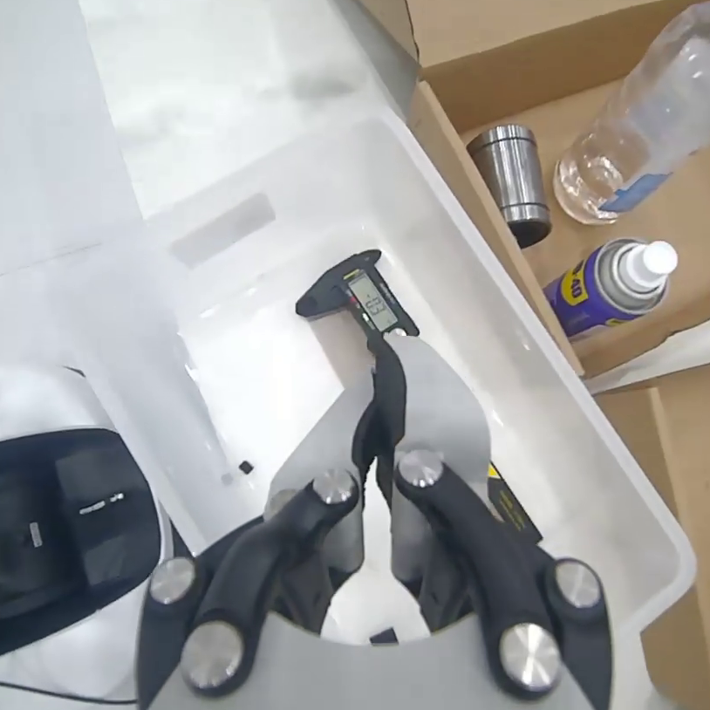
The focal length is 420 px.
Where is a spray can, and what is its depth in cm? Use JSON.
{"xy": [619, 284], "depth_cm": 21.0}
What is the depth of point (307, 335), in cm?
29.2
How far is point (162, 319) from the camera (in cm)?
27.6
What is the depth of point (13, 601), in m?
0.633
